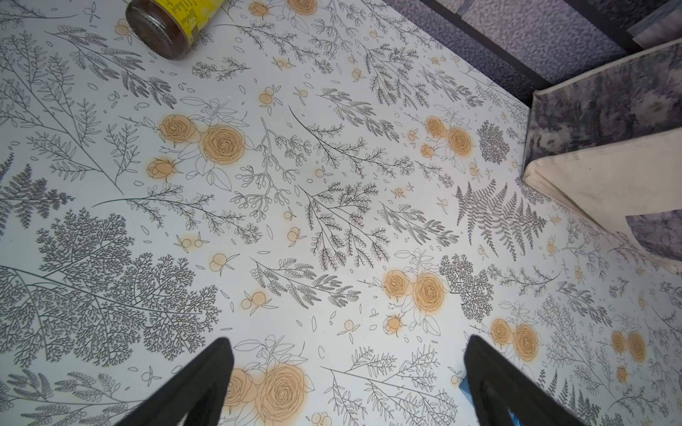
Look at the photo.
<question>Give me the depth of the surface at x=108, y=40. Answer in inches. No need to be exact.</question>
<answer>Approximately 9 inches.</answer>
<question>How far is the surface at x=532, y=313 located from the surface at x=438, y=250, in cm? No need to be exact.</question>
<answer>Approximately 15 centimetres.</answer>
